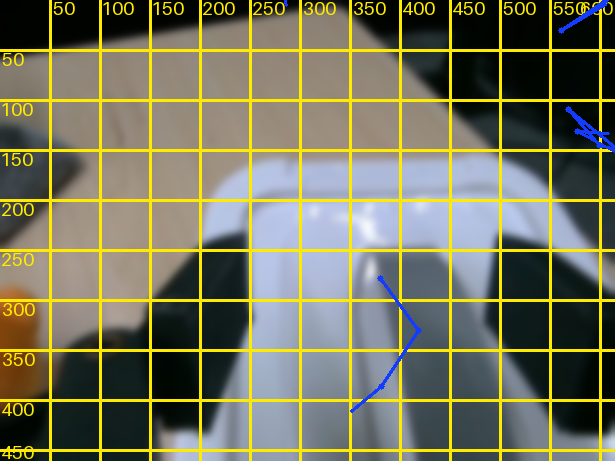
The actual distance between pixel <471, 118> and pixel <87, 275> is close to 1.55 metres.
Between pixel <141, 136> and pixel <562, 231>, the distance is 0.37 metres.
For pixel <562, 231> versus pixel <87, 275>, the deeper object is pixel <87, 275>.
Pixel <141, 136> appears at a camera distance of 0.42 metres.
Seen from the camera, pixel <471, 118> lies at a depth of 1.57 metres.
